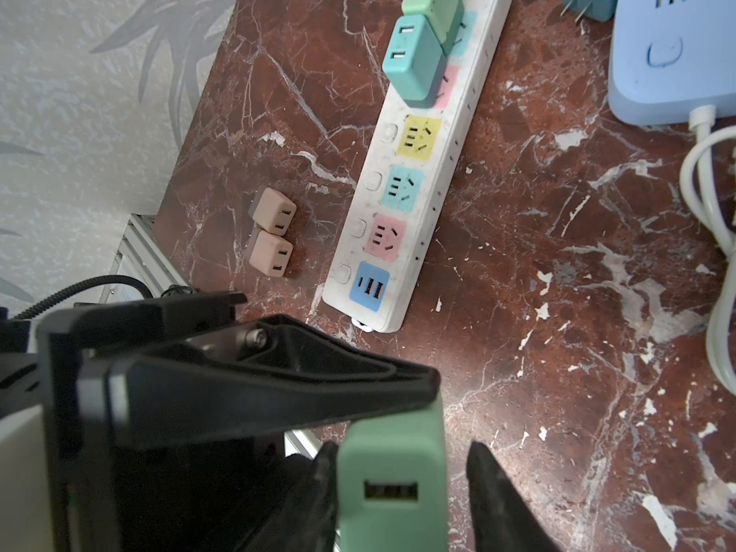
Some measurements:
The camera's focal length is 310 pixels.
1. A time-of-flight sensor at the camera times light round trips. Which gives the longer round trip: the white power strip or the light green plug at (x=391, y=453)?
The white power strip.
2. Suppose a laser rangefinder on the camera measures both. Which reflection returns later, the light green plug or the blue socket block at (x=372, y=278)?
The blue socket block.
